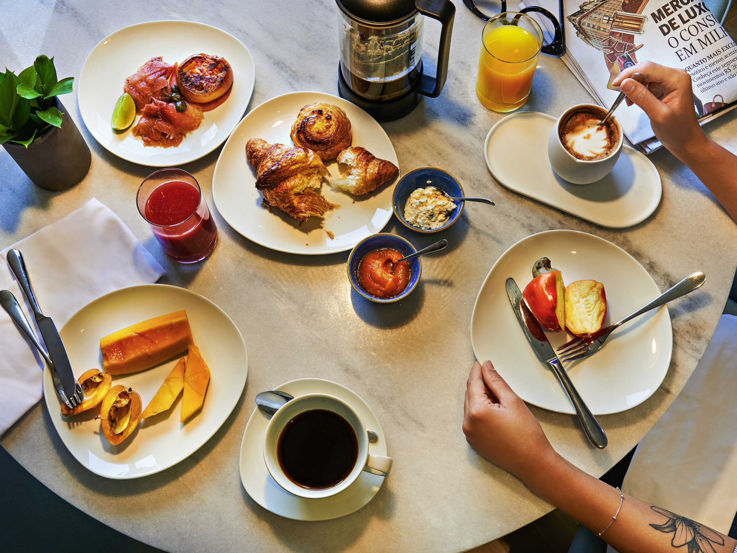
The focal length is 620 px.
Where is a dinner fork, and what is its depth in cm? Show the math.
Pixel: (602, 335)
Endpoints: (561, 359), (704, 275)
Span in the image = √((704 − 561)² + (359 − 275)²) = 166 px
Actual span ≈ 18.8 cm
Distance from the camera = focal length × actual span / span in the image = 620 × 18.8 / 166 = 70.2 cm
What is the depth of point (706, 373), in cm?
78.1
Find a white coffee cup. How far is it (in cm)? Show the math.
Pixel: (329, 405)
Endpoints: (267, 429), (390, 463)
Span in the image = √((390 − 267)² + (463 − 429)²) = 128 px
Actual span ≈ 12.9 cm
Distance from the camera = focal length × actual span / span in the image = 620 × 12.9 / 128 = 62.5 cm
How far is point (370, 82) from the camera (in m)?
0.773
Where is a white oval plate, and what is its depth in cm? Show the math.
Pixel: (166, 425)
Endpoints: (87, 468), (206, 299)
Span in the image = √((206 − 87)² + (468 − 299)²) = 207 px
Actual span ≈ 23.0 cm
Distance from the camera = focal length × actual span / span in the image = 620 × 23.0 / 207 = 68.9 cm
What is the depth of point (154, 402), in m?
0.678
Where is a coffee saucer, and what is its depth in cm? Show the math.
Pixel: (551, 189)
Endpoints: (485, 142), (656, 207)
Span in the image = √((656 − 485)² + (207 − 142)²) = 183 px
Actual span ≈ 23.1 cm
Distance from the camera = focal length × actual span / span in the image = 620 × 23.1 / 183 = 78.3 cm
